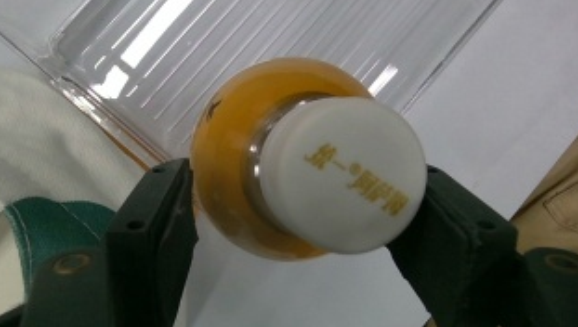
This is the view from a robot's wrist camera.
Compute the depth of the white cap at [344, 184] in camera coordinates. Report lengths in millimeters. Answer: Approximately 75 mm
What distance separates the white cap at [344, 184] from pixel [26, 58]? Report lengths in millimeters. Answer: Approximately 209 mm
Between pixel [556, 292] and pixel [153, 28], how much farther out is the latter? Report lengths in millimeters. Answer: Approximately 156 mm
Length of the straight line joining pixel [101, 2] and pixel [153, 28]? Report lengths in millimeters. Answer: Approximately 31 mm
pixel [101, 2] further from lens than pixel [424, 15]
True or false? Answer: False
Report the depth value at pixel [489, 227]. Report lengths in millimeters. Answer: Approximately 75 mm
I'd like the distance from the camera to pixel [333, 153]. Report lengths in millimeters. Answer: Approximately 73 mm
